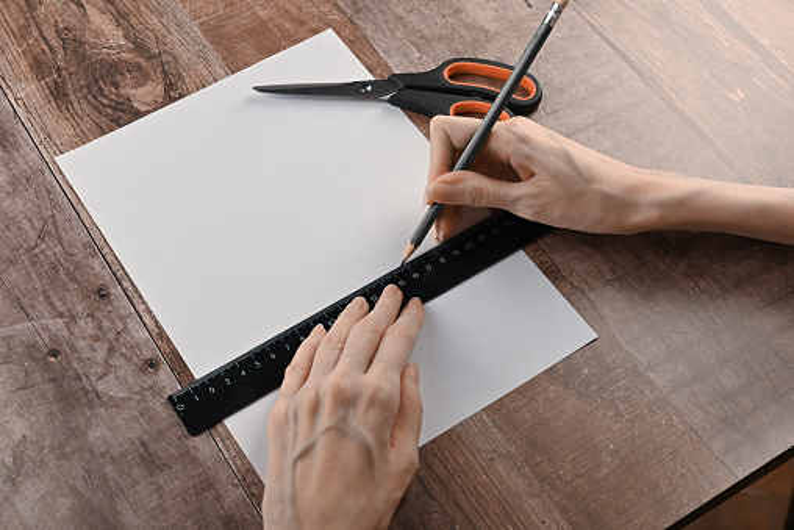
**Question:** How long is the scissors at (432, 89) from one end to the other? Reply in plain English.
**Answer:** Roughly 188 mm.

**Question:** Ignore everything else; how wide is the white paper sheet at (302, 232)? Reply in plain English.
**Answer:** Around 236 mm, I'd say.

